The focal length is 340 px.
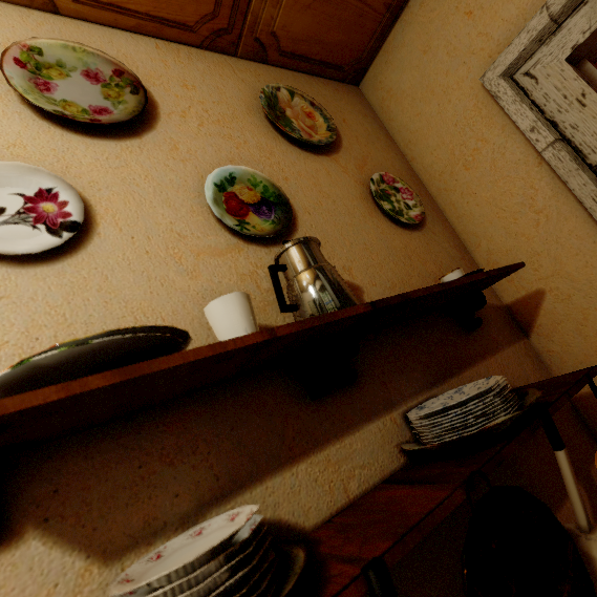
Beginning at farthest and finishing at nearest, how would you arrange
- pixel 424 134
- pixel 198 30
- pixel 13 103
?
pixel 424 134, pixel 198 30, pixel 13 103

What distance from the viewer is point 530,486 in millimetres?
1085

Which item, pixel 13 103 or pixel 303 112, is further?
pixel 303 112

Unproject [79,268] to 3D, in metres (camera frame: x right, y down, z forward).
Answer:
(-0.52, -0.07, 0.79)

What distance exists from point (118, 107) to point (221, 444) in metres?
1.06

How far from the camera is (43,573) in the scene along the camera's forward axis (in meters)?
0.53

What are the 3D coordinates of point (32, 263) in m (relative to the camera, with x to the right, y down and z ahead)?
(-0.60, -0.08, 0.75)

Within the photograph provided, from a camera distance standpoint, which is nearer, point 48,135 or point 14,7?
point 48,135

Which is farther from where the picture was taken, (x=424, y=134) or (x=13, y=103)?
(x=424, y=134)

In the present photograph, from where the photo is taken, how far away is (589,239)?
1.27m

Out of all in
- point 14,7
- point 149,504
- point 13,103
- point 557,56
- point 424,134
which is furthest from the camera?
point 424,134

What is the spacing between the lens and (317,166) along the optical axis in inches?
55.9

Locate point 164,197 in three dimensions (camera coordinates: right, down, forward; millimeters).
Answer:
(-400, -298, 995)

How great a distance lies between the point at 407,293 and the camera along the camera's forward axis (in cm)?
83

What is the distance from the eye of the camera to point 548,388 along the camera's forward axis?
1.05m

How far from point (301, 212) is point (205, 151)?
0.39m

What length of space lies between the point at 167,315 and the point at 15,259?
0.34 m

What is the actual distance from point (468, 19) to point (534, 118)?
0.56m

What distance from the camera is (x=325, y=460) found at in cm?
83

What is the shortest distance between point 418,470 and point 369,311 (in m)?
0.43

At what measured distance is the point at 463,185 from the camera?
1604 millimetres

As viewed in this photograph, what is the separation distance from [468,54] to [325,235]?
108cm

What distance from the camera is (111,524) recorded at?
0.60 metres
